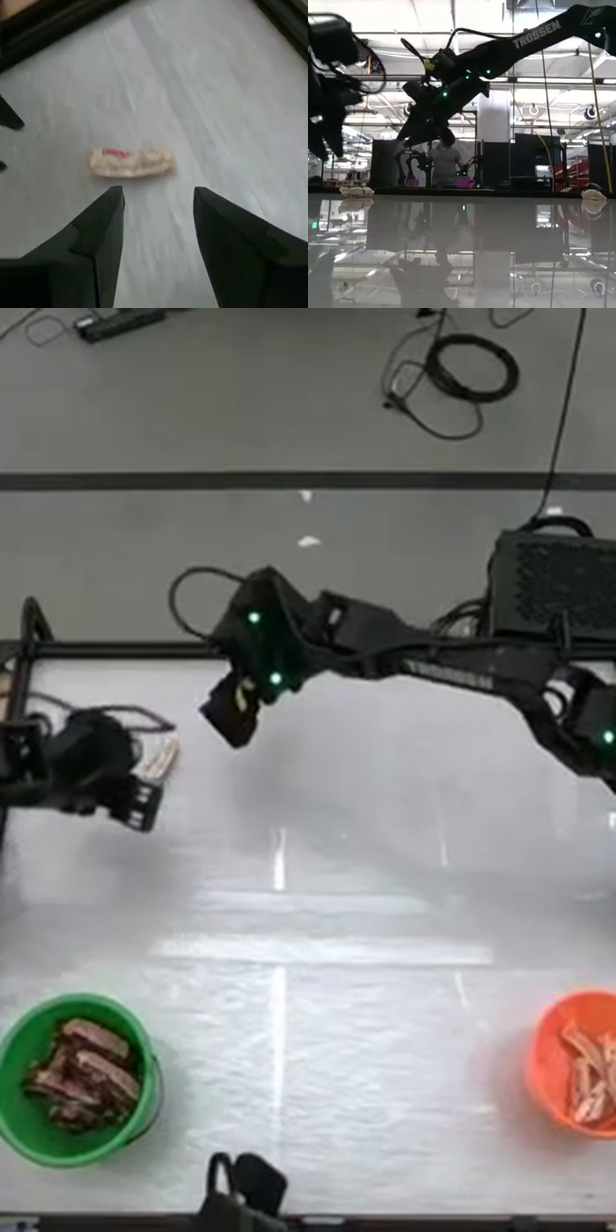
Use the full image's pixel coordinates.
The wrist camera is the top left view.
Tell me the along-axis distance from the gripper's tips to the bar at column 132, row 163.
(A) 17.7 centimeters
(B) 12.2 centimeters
(B) 12.2 centimeters

